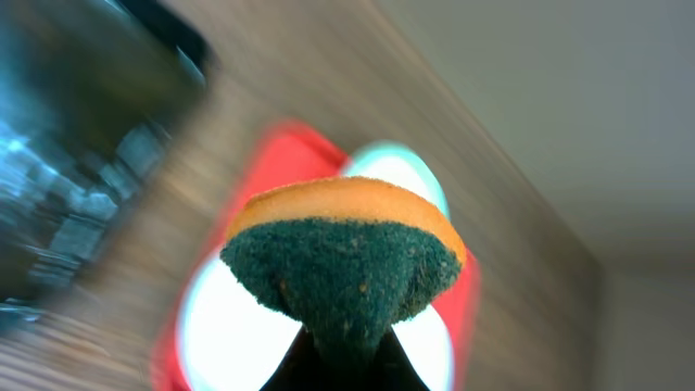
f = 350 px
The depth of point (x=457, y=356) is 505mm.
The depth at point (x=122, y=253) is 302mm.
From where the picture was taken, point (x=495, y=65) is about 502mm away.
